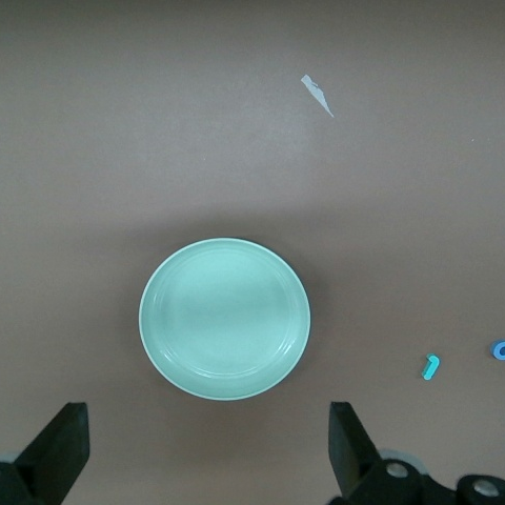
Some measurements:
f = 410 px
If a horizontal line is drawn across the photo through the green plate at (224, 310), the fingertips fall below it.
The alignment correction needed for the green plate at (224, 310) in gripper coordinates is 4 mm left and 31 mm down.
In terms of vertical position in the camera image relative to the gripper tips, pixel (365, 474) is further down.
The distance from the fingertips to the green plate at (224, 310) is 329 mm.
